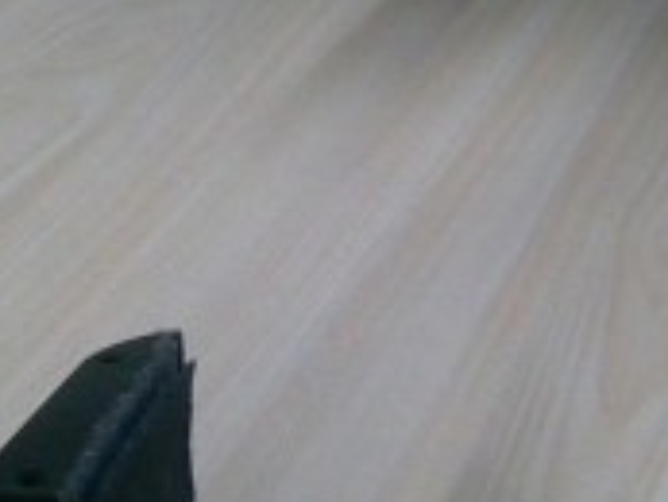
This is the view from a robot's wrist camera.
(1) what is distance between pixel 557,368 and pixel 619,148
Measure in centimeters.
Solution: I get 8.2 cm.
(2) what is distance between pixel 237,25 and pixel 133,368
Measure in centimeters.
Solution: I get 19.9 cm.
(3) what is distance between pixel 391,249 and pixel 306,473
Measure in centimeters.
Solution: I get 6.5 cm.
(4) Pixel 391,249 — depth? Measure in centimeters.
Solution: Roughly 21.2 cm.
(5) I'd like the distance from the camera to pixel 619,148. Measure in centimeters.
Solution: The depth is 24.0 cm.
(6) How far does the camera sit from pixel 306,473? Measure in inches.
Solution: Close to 6.7 in.
